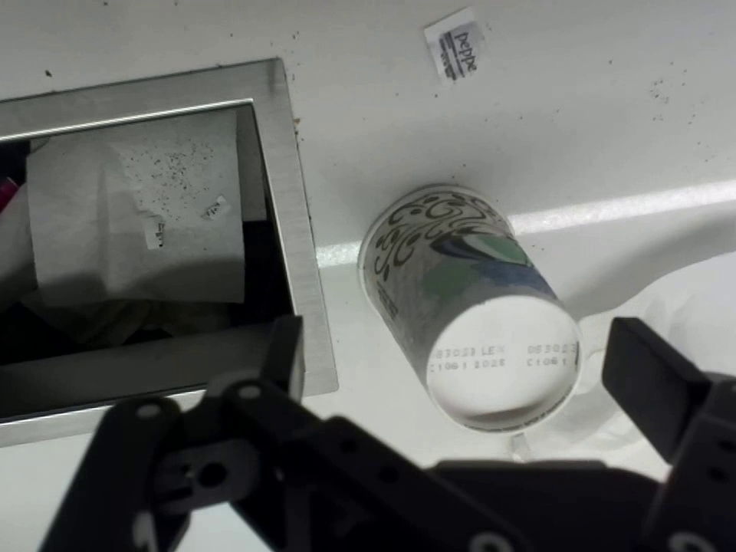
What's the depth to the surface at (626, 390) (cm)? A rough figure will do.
15 centimetres.
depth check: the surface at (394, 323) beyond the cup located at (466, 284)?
Yes.
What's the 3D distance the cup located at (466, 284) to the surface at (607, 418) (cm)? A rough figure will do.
17 centimetres.
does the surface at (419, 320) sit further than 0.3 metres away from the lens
No.
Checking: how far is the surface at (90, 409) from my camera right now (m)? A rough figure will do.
0.32 metres.
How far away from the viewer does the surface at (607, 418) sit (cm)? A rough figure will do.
32 centimetres.
